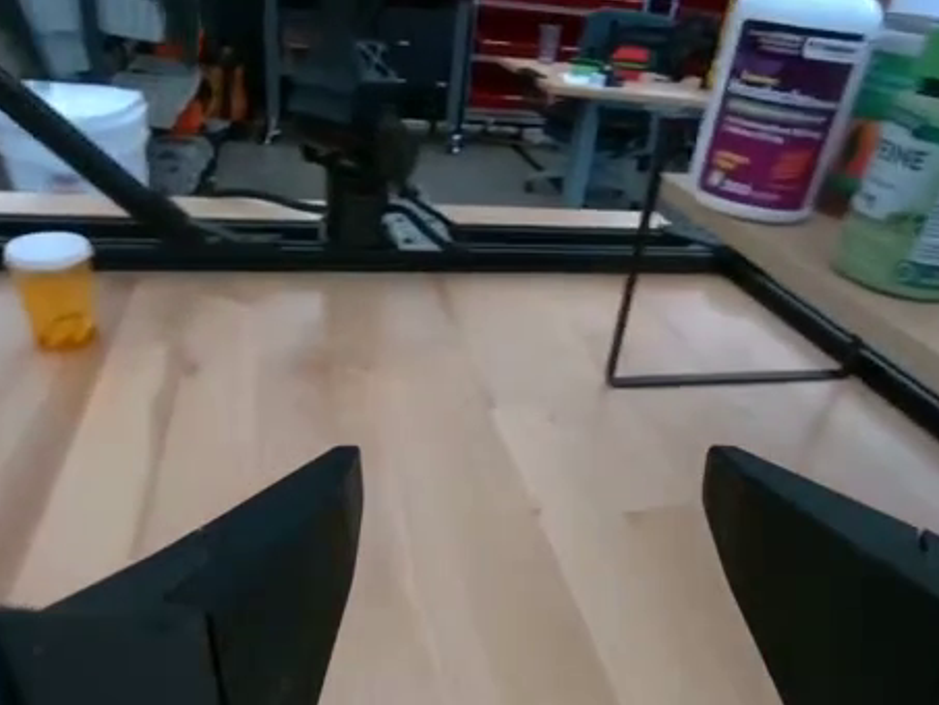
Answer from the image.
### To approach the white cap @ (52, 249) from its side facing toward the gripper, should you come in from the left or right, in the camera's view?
right

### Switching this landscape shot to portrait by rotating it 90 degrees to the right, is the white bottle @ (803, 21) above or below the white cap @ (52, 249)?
below

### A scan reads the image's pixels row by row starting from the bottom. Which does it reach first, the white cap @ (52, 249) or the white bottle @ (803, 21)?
the white cap

